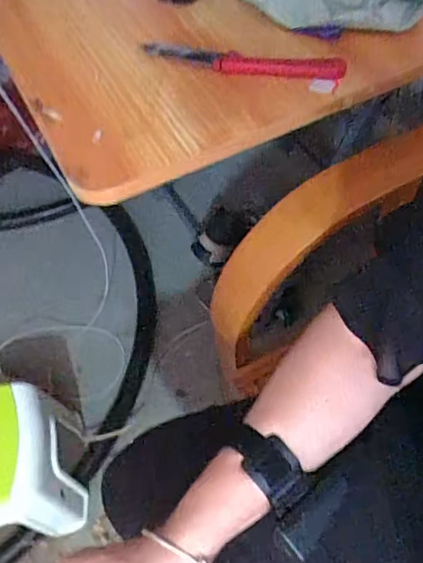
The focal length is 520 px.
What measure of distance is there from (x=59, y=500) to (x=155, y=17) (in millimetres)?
703

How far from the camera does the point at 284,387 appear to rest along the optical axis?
16.00 inches

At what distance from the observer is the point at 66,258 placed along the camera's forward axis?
140.6 centimetres

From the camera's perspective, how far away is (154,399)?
100.7cm

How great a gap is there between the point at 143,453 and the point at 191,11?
1.597 feet

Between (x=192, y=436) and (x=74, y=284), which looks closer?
(x=192, y=436)

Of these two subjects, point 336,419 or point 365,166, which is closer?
point 336,419

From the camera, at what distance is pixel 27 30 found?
66.0 centimetres

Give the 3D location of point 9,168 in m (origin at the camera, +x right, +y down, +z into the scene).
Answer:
(-0.565, -0.316, 1.502)

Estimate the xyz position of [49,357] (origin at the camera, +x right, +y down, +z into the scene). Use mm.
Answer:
(-331, 157, 1082)

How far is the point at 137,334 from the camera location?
3.781 ft

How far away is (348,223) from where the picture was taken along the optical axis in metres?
0.55

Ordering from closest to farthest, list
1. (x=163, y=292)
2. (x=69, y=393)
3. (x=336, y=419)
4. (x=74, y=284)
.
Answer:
(x=336, y=419)
(x=69, y=393)
(x=163, y=292)
(x=74, y=284)

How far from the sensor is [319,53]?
499 mm

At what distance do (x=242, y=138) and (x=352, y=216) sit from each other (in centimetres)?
15.9

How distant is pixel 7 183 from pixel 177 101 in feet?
3.62

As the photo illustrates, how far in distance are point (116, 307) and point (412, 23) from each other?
32.38 inches

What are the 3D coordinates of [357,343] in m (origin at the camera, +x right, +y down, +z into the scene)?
(0.114, 0.049, 0.402)

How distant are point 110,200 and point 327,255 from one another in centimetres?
24.4

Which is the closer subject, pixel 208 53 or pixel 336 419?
pixel 336 419

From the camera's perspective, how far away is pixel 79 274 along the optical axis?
1420 millimetres

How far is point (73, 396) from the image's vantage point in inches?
40.85

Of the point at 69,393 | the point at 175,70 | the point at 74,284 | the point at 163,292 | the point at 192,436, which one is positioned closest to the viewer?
the point at 175,70
